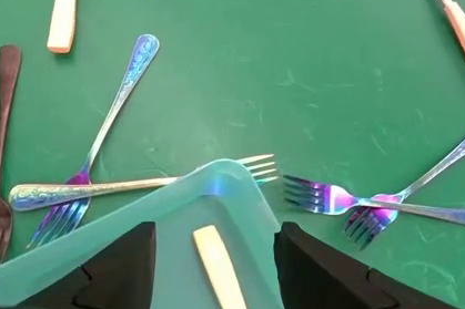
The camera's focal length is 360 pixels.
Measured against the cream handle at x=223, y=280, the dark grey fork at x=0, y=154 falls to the left in the image.
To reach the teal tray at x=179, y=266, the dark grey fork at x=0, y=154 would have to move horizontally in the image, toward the right.
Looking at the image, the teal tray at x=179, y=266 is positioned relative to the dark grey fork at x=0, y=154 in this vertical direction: down.
